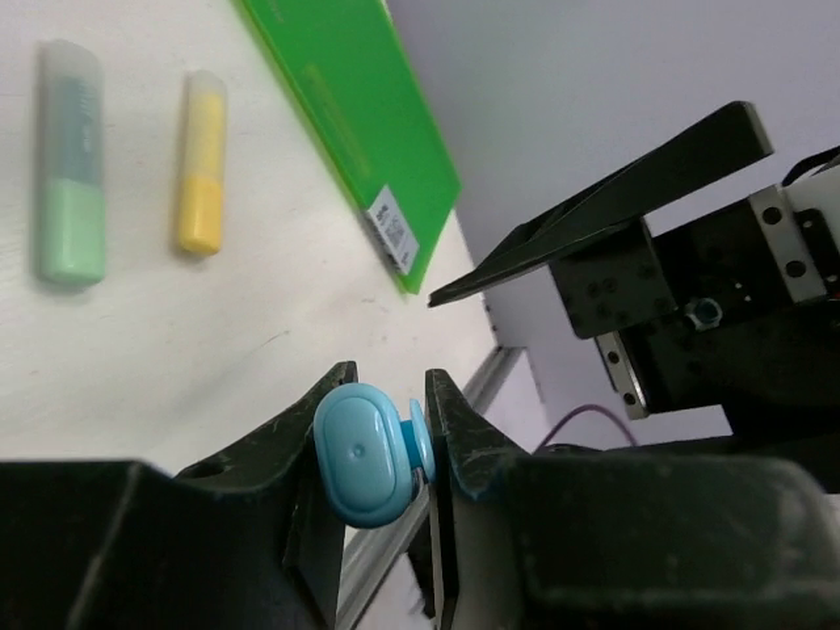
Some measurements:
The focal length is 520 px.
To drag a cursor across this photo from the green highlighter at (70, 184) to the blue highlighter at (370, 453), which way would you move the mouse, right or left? right
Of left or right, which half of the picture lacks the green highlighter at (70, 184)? right
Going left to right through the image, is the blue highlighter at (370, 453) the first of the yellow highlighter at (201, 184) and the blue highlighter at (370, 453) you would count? no
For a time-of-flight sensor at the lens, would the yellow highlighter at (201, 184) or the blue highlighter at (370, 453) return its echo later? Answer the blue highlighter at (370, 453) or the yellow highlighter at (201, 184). the yellow highlighter
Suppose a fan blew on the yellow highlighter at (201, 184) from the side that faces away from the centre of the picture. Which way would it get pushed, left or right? right
